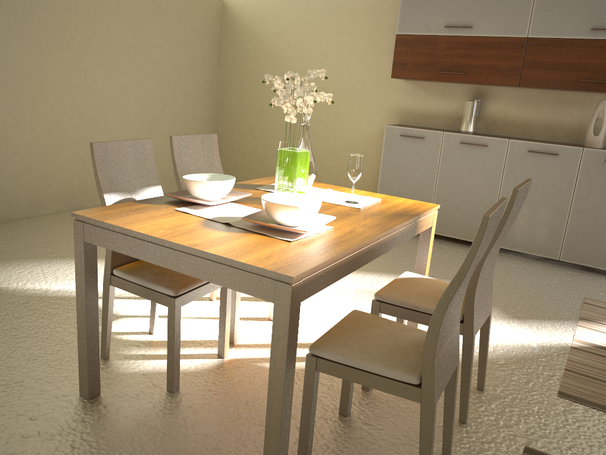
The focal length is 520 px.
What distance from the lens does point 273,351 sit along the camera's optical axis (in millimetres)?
1601

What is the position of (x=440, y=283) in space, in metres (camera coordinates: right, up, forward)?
(0.64, -0.26, 2.45)

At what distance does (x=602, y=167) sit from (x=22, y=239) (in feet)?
15.2

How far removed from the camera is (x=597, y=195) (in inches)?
168

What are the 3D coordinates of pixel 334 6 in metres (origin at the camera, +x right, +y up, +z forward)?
(0.33, 2.32, 5.52)

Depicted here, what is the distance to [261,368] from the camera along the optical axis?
8.27 ft

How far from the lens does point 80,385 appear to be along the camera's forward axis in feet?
7.14

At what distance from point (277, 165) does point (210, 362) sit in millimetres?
1000

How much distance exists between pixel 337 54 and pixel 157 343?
397 centimetres

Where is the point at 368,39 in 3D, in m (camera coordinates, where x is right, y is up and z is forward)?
(0.67, 1.93, 5.39)

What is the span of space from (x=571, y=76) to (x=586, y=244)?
1388 millimetres

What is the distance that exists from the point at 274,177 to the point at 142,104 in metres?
3.01

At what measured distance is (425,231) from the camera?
268cm

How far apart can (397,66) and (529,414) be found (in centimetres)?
351

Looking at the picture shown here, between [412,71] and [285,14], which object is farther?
[285,14]

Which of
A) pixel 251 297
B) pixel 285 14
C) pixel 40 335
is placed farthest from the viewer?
pixel 285 14

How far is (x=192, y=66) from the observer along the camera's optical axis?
599 centimetres

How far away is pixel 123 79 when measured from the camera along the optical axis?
17.1 ft

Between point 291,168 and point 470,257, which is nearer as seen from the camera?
point 470,257

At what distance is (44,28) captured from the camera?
4429 mm

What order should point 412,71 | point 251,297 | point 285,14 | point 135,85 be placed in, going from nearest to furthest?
point 251,297 < point 412,71 < point 135,85 < point 285,14

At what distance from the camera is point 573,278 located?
424 cm

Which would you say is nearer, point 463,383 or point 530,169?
point 463,383
